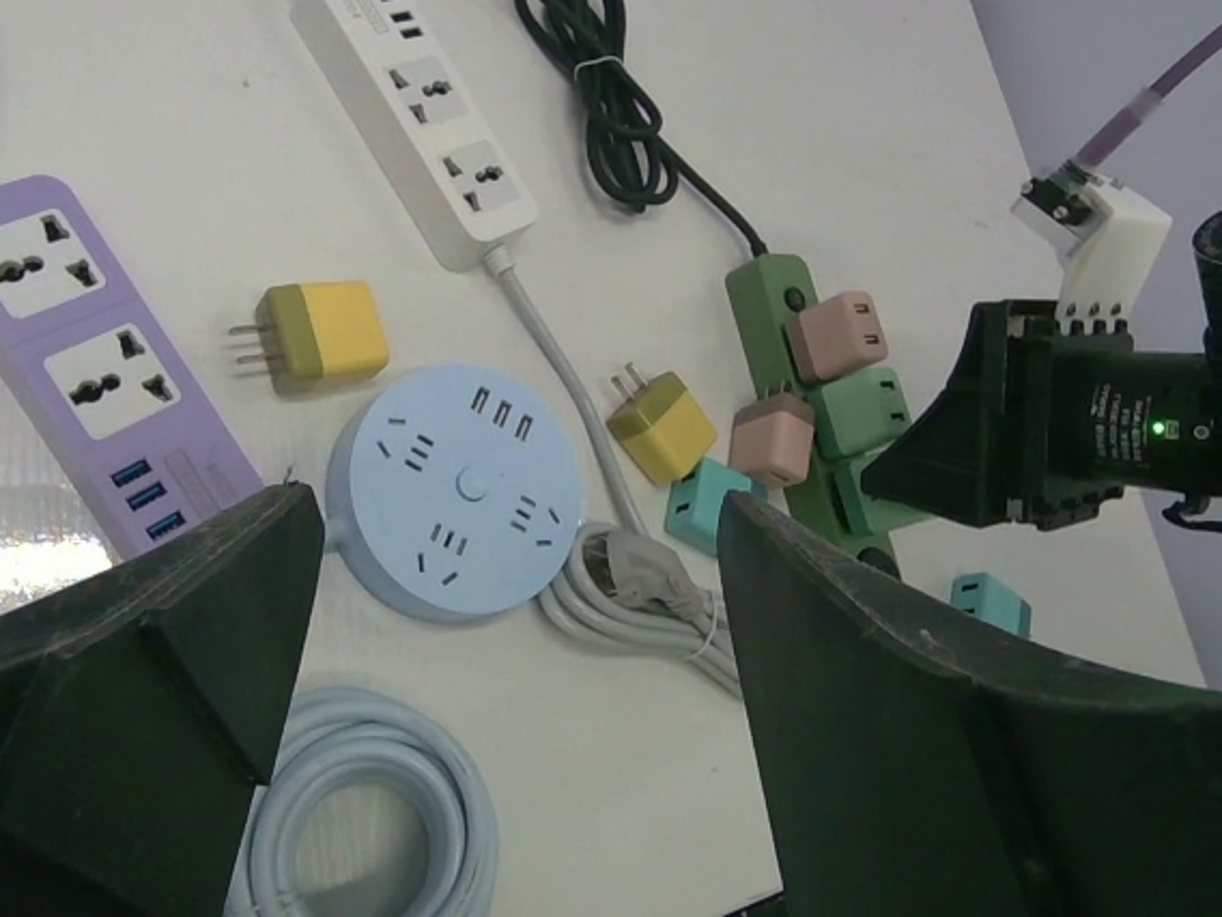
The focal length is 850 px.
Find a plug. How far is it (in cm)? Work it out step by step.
Position in the image: (659, 422)
Opposite edges: (633, 390), (694, 465)
Size in pixels = √((694 − 633)² + (465 − 390)²) = 97 px
True size ≈ 4.9 cm
Distance = focal length × true size ÷ size in pixels = 850 × 4.9 ÷ 97 = 42.9 cm
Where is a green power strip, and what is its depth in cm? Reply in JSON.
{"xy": [775, 287], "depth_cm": 50.0}
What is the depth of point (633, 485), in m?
0.434
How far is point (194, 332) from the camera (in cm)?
34.2
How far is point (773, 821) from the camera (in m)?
0.110
